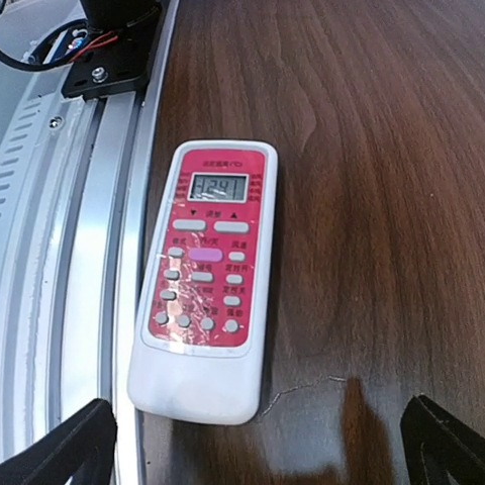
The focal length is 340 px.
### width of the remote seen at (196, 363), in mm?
53mm

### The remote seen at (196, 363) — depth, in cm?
12.6cm

